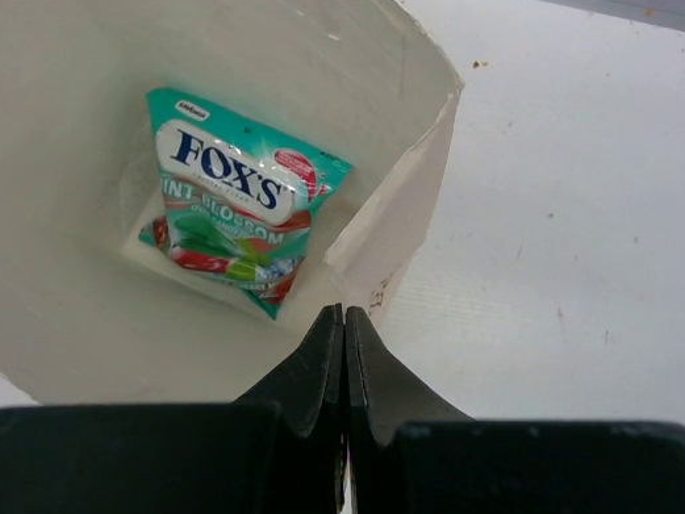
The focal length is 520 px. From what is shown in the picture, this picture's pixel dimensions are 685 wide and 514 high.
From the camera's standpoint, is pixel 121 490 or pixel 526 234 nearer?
pixel 121 490

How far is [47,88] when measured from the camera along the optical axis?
0.820 ft

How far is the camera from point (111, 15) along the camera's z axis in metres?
0.25

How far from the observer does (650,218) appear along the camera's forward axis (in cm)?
43.0

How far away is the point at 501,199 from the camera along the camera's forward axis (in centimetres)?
42.4

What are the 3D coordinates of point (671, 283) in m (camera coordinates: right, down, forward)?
(0.276, 0.022, 0.426)

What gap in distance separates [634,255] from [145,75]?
393 millimetres

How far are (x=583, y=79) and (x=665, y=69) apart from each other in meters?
0.08

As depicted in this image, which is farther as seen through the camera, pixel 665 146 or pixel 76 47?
pixel 665 146

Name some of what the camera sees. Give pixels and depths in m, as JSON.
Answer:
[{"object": "small green-white packet", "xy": [241, 203], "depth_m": 0.295}]

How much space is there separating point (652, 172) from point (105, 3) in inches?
16.71

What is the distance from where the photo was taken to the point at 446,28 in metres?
0.43

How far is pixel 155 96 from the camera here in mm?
288

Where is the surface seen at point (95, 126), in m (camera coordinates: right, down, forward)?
(-0.142, -0.075, 0.296)

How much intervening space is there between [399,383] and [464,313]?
337mm

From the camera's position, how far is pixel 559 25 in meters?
0.44

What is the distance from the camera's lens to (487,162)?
0.43m
